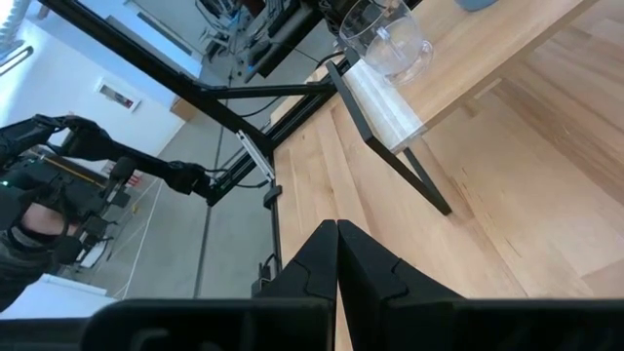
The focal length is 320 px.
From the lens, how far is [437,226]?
409 mm

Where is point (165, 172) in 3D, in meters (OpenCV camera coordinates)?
(-0.382, -0.014, 0.830)

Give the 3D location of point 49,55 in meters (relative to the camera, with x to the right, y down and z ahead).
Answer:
(-3.500, -1.643, 4.193)

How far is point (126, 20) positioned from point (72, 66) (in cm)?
98.3

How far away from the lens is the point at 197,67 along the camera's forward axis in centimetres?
507.1

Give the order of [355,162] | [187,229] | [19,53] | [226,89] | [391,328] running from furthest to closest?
[19,53] > [187,229] > [226,89] > [355,162] > [391,328]

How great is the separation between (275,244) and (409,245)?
297 mm

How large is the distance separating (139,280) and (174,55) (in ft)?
11.14

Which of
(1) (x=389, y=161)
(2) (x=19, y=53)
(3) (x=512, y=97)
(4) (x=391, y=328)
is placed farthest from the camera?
(2) (x=19, y=53)

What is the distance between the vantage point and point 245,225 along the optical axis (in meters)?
2.44

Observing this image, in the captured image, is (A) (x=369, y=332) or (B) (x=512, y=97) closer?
(A) (x=369, y=332)

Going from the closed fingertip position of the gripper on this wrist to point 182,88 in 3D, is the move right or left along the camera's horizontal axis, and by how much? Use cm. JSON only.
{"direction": "left", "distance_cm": 29.7}

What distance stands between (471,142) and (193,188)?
742mm

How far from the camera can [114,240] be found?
189.64 inches

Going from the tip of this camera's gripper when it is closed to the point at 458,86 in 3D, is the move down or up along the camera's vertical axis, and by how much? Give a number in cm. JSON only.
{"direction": "up", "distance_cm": 10.6}

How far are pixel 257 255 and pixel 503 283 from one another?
1915mm

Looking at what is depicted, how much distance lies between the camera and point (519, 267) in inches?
12.62

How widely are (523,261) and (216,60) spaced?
5350 millimetres

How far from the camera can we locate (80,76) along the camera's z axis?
14.447 feet

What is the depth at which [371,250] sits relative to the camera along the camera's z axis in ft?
0.27

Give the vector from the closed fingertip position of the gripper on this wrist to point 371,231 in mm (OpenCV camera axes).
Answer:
(83, 64, 370)

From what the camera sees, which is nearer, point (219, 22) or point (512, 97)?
point (512, 97)

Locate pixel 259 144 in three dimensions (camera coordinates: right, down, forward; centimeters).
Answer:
(-13.2, -8.6, 82.9)

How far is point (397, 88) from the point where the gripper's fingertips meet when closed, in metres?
0.30

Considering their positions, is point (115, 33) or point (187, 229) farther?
point (187, 229)

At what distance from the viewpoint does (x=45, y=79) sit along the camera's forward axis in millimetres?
4234

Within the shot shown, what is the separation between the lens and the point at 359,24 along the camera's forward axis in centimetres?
36.3
